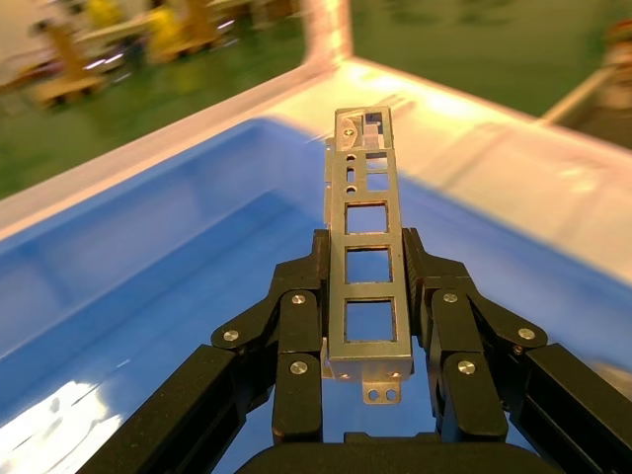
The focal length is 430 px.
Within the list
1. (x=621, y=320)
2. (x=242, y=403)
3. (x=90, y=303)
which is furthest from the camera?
(x=90, y=303)

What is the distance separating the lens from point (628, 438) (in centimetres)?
7.5

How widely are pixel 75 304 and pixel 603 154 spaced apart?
0.523 meters

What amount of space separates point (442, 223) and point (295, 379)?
229mm

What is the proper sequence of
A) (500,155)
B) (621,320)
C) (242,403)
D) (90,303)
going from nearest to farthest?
(242,403)
(621,320)
(90,303)
(500,155)

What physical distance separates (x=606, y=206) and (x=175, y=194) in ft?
1.281

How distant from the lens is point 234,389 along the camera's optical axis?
0.104 meters

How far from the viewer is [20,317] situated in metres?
0.303

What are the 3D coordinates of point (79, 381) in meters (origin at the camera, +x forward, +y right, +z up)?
(0.285, -0.153, -0.094)

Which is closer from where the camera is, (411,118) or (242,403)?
(242,403)

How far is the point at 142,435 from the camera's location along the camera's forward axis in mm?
81

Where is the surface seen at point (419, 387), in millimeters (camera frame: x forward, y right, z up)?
(268, 66, -96)

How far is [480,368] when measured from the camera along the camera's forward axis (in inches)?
3.62

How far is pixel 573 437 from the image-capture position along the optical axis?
0.086m

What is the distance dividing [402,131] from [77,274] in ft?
1.204

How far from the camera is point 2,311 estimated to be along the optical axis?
293mm

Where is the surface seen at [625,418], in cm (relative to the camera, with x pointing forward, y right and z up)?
(7.9, 6.0, -3.5)

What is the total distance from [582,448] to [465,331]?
3.3cm

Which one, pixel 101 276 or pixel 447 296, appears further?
pixel 101 276

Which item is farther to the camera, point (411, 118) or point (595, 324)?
point (411, 118)

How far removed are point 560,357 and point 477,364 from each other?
0.020m

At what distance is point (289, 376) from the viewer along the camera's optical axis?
0.094 meters

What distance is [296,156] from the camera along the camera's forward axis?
0.369 m
